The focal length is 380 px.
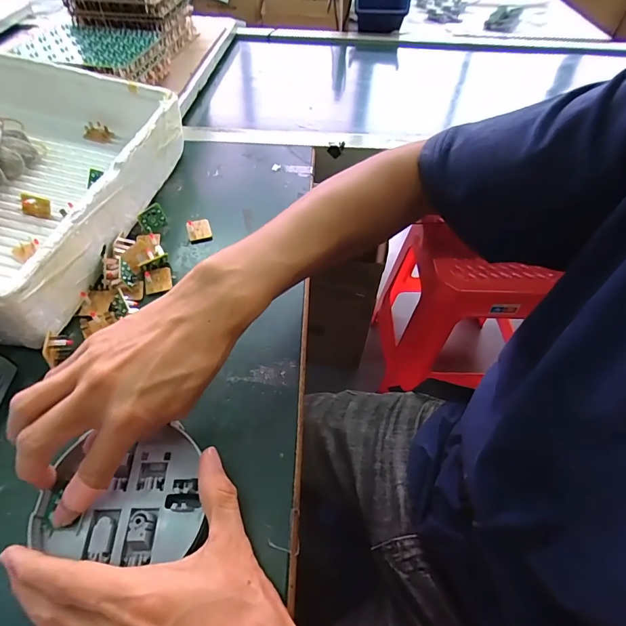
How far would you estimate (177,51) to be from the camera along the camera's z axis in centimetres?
67.0

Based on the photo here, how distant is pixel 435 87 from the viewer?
965 millimetres

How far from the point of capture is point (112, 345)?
23.0cm

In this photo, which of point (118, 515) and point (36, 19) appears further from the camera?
point (36, 19)

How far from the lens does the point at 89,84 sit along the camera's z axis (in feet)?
1.461

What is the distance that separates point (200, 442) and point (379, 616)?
0.956ft

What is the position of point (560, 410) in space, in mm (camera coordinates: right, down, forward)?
(173, 68, 264)

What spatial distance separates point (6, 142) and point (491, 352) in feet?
4.147

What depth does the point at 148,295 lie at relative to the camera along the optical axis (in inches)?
14.43

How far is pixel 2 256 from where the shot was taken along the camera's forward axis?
1.169 ft

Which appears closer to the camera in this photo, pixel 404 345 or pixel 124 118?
pixel 124 118

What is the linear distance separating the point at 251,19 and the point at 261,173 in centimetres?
203.4

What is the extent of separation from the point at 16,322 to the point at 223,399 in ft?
0.539

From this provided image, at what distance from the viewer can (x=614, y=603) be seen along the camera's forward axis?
0.234 meters

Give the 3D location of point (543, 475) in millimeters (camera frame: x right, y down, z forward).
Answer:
(171, 120, 280)

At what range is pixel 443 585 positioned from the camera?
0.388m

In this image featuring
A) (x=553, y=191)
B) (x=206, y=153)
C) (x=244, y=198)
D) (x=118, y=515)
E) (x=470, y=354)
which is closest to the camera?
(x=118, y=515)

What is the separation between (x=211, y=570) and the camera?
0.658 ft

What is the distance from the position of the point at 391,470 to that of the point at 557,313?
28.9 cm

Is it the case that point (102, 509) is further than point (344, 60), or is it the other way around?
point (344, 60)

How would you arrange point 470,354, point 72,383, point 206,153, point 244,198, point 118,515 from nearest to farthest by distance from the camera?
point 72,383, point 118,515, point 244,198, point 206,153, point 470,354

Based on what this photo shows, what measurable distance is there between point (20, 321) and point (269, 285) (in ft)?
0.632

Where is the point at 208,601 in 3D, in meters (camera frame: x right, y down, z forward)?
(-0.052, 0.144, 0.188)
